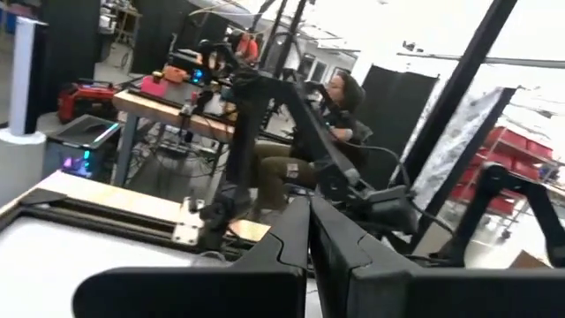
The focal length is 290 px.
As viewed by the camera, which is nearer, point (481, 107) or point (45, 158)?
point (45, 158)

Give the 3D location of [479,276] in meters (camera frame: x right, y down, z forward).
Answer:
(0.024, 0.014, 0.034)

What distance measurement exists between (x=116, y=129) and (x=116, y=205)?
1367 millimetres

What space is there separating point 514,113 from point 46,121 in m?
5.87

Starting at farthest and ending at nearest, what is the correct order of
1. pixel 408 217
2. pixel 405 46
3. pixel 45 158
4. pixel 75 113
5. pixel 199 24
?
pixel 405 46, pixel 199 24, pixel 75 113, pixel 45 158, pixel 408 217

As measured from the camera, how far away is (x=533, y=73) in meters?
3.73

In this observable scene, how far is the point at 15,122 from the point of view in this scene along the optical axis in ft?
7.59

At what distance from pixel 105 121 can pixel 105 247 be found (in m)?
1.62

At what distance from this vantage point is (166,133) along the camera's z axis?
2.78 metres

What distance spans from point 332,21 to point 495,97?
3103mm

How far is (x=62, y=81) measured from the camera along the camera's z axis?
8.766 feet

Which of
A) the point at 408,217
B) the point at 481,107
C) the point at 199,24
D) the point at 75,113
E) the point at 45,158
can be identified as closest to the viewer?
the point at 408,217

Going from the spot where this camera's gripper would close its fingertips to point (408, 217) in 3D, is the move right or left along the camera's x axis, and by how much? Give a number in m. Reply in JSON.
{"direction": "right", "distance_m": 0.184}

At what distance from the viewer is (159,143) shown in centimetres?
259.0

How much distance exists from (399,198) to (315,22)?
4.86 metres

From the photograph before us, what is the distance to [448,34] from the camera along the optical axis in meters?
4.07

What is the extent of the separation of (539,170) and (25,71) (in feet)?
20.57

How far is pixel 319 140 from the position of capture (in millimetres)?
501

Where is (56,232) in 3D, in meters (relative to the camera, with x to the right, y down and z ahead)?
(-0.438, 0.136, 0.542)

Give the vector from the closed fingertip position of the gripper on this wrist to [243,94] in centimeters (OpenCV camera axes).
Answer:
(-8.9, -14.8, 43.8)

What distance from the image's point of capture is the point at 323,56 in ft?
15.87

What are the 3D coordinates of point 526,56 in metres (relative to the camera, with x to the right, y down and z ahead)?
(3.060, -1.323, 3.574)

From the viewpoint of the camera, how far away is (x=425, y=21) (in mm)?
4231

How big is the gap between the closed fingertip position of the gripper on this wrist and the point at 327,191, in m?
0.38

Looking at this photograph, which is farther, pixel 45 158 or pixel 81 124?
pixel 81 124

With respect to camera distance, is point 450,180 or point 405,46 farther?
point 405,46

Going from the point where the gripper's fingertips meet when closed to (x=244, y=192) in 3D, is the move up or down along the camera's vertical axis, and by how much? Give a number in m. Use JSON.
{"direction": "down", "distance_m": 0.046}
